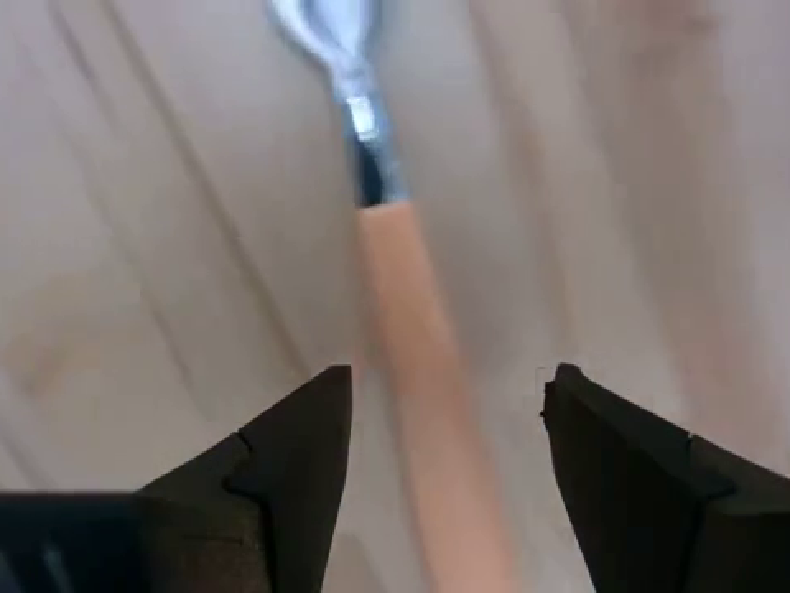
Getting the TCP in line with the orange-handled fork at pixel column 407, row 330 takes 0.008 m to the left and 0.008 m up.
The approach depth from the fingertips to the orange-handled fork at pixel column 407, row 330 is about 0.013 m.
